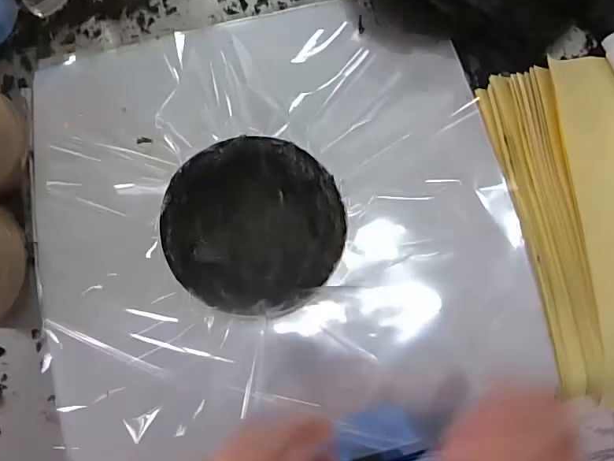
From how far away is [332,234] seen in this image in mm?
452

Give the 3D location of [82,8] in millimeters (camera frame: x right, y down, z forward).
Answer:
(-303, -295, 554)

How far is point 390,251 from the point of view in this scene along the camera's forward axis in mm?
442

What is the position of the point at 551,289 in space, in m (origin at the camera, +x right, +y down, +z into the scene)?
(0.269, 0.072, 0.482)

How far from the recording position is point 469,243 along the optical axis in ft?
1.521

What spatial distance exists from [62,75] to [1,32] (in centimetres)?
13.6

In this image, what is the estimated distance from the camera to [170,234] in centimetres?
43.7

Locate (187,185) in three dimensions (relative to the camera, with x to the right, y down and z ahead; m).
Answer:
(-0.114, -0.042, 0.454)

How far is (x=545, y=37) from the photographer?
0.542 metres

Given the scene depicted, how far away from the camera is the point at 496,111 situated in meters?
0.503

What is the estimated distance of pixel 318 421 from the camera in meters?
0.359

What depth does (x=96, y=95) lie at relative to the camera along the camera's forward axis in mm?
523

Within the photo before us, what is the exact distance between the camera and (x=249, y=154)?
462 millimetres
